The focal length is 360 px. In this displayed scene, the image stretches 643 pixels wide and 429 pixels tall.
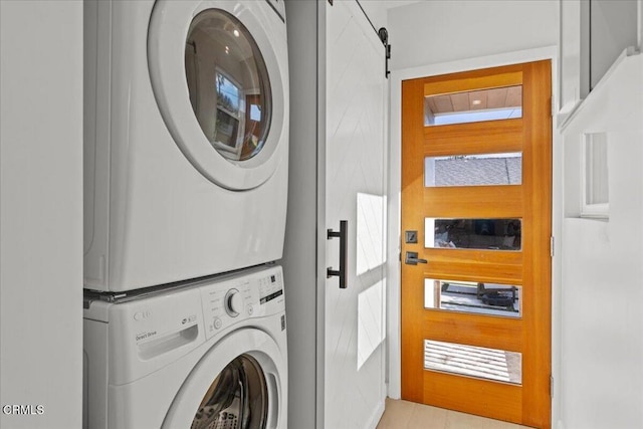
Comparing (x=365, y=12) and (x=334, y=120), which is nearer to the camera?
(x=334, y=120)

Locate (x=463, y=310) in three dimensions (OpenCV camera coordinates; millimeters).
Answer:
(893, 606, 2279)

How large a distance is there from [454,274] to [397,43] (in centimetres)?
158

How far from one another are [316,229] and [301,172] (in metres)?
0.21

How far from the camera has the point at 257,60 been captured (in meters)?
1.02

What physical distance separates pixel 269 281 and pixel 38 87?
76cm

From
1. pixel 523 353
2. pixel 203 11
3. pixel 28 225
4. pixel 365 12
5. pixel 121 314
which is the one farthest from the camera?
pixel 523 353

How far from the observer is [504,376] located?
218cm

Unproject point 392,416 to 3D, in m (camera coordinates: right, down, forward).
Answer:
(0.43, 1.23, 2.21)

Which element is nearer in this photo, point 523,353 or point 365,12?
point 365,12

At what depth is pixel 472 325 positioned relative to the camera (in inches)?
88.7

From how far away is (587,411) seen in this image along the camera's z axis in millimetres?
1386

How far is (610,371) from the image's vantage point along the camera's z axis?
1104mm

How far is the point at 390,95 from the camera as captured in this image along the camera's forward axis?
8.00ft

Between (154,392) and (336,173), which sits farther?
(336,173)

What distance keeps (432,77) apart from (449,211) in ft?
2.87

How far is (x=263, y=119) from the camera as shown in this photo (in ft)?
3.43

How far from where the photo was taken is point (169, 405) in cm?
69

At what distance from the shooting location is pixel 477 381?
2238 mm

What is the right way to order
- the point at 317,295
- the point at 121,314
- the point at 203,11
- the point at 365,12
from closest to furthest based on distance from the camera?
1. the point at 121,314
2. the point at 203,11
3. the point at 317,295
4. the point at 365,12

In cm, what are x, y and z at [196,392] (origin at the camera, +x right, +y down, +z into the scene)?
(-26, 37, 74)

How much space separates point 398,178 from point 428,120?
423 mm

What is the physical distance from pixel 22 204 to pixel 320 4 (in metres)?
1.15
